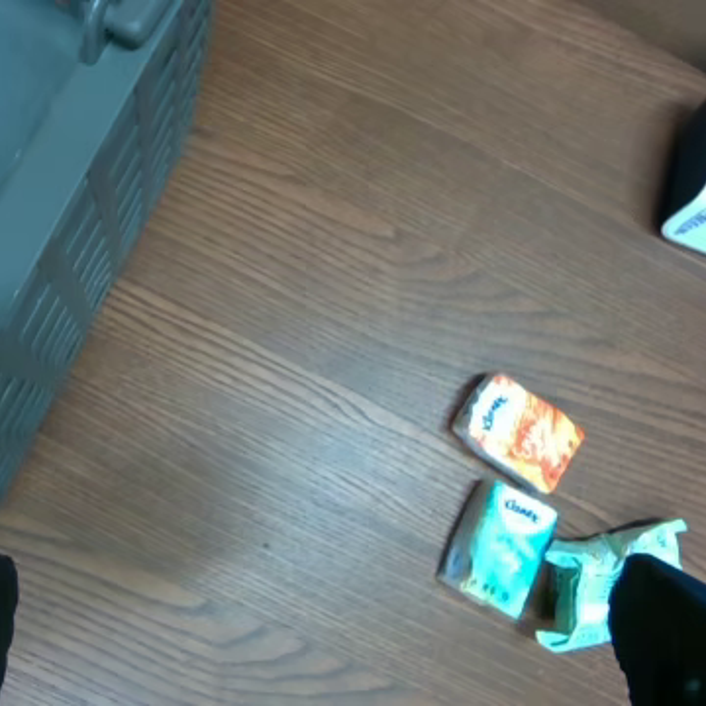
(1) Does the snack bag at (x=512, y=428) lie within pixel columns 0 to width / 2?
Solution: no
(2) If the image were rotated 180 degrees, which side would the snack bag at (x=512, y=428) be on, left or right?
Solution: left
